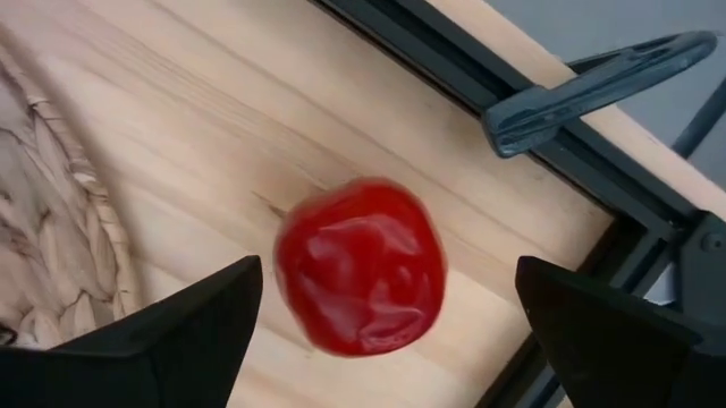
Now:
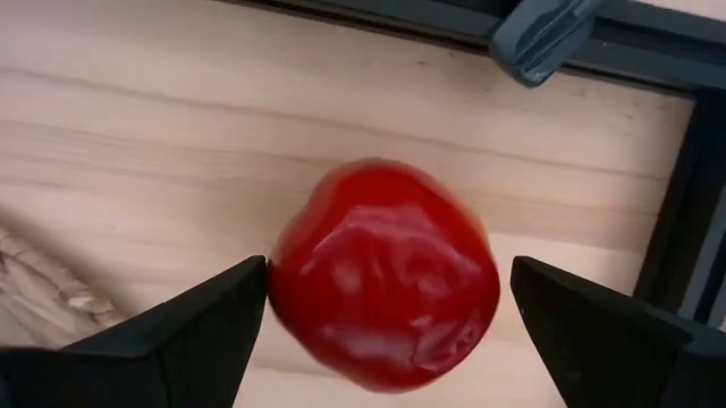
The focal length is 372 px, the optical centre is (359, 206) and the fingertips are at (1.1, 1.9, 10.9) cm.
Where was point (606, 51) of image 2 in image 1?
[561, 154]
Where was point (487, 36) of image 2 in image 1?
[483, 108]
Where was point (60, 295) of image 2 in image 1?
[70, 166]
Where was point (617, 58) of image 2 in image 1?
[568, 163]
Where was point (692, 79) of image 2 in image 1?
[615, 201]
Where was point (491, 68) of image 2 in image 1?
[477, 131]
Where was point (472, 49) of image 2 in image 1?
[469, 110]
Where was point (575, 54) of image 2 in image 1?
[539, 147]
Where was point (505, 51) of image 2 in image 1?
[491, 124]
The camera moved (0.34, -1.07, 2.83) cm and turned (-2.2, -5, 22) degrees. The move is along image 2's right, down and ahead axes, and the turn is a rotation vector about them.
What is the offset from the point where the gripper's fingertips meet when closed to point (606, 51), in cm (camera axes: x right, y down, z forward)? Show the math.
Same point in image 1: (561, 154)
Lens distortion: small
With the camera's turn undone = (561, 154) rotated by (2.2, 5, -22) degrees = (567, 54)
Disparity in x = 567 - 606 = -39 px
Pixels from centre = 567 - 359 = 208 px
Depth = (focal length * move right - pixels from centre * move ahead) / disparity = (372 * 0.34 - 208 * 2.83) / (-39) = (126.48 - 588.64) / (-39) = -462.16 / (-39) = 11.9 cm
Right of the camera = (x - centre x) * depth / focal length = (606 - 359) * 11.9 / 372 = 7.9 cm
Down from the camera = (y - centre y) * depth / focal length = (51 - 206) * 11.9 / 372 = -5.0 cm
Offset = (right, down, depth) - fingertips = (7.9, -5.0, 11.9) - (1.1, 1.9, 10.9) = (6.8, -6.9, 1.0) cm
Would the fingertips close on that exact spot? no
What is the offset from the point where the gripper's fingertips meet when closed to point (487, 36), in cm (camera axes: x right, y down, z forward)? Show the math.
Same point in image 1: (483, 108)
Lens distortion: small
With the camera's turn undone = (483, 108) rotated by (2.2, 5, -22) degrees = (470, 42)
Disparity in x = 470 - 487 = -17 px
Pixels from centre = 470 - 359 = 111 px
Depth = (focal length * move right - pixels from centre * move ahead) / disparity = (372 * 0.34 - 111 * 2.83) / (-17) = (126.48 - 314.13) / (-17) = -187.65 / (-17) = 11.0 cm
Right of the camera = (x - centre x) * depth / focal length = (487 - 359) * 11.0 / 372 = 3.8 cm
Down from the camera = (y - centre y) * depth / focal length = (36 - 206) * 11.0 / 372 = -5.0 cm
Offset = (right, down, depth) - fingertips = (3.8, -5.0, 11.0) - (1.1, 1.9, 10.9) = (2.7, -6.9, 0.1) cm
Would the fingertips close on that exact spot? no
